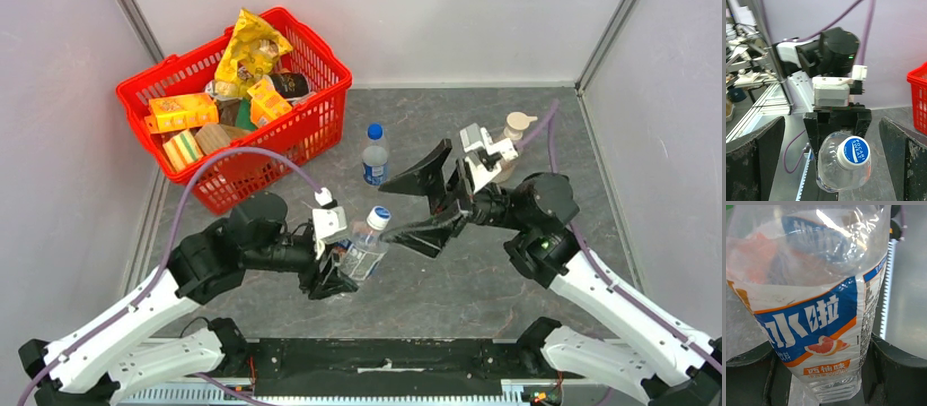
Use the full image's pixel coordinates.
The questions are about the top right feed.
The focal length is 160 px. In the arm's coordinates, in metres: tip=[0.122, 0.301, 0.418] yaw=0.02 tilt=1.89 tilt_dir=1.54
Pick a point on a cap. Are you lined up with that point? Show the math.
Cap: at (854, 151)
Where the gripper would land if lowered straight down: (837, 148)
Error right in the picture ≈ 0.017 m
Error up in the picture ≈ -0.008 m
Picture right, in the arm's axes = (cos(yaw), sin(yaw)) = (cos(0.02), sin(0.02)) = (1.000, 0.020)
Picture up, in the arm's axes = (-sin(yaw), cos(yaw)) = (-0.020, 1.000)
Move = error right × picture right + error up × picture up = 0.017 × (1.000, 0.020) + (-0.008) × (-0.020, 1.000) = (0.017, -0.008) m
New position = tip + move = (0.122, 0.301) + (0.017, -0.008) = (0.139, 0.293) m
Length of the move = √(0.017² + (-0.008)²) = 0.019 m
Lined up (within 0.02 m)? 0.019 < 0.02, so yes
